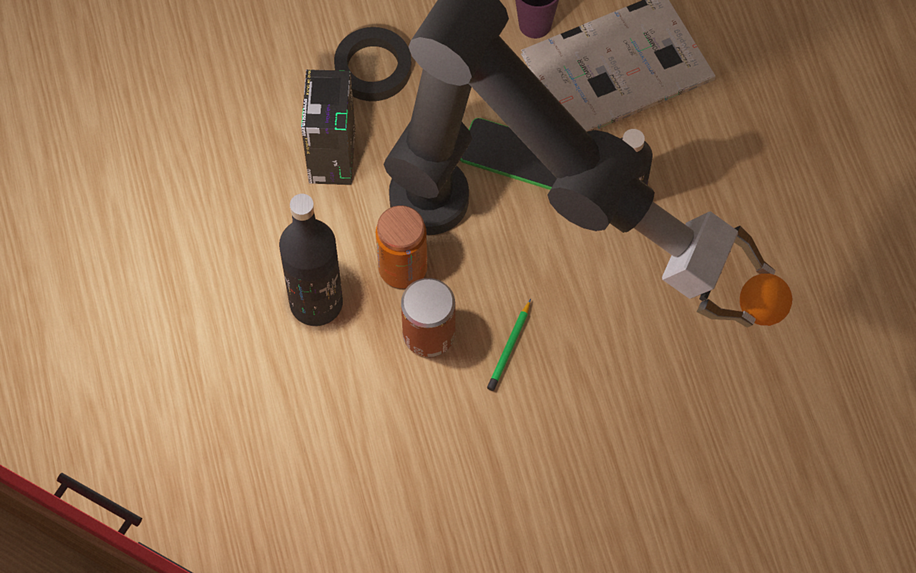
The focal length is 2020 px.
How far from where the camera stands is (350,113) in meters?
2.860

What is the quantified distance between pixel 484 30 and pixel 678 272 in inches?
16.13

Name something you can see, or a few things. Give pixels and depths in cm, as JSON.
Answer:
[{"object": "book", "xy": [620, 63], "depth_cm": 301.3}, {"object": "jar", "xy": [401, 246], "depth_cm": 275.0}]

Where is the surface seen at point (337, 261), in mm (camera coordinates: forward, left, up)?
(2728, 163, 34)

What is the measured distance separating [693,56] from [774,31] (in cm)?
13.7

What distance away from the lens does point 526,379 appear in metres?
2.810

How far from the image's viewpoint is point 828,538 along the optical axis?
2714 mm

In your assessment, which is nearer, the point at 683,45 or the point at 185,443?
the point at 185,443

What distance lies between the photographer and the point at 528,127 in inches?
98.46

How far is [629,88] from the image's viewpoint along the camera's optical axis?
2995 mm

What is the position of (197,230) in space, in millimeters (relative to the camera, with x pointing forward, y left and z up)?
(2908, 375, 81)

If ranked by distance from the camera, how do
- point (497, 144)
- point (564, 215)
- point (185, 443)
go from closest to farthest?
point (564, 215) < point (185, 443) < point (497, 144)

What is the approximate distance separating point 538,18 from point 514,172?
23.7 centimetres

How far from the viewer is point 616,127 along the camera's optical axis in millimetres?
2981

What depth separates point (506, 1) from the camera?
3073mm

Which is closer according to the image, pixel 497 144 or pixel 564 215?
pixel 564 215

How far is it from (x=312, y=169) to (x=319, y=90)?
0.443 ft

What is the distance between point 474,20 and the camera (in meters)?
2.434
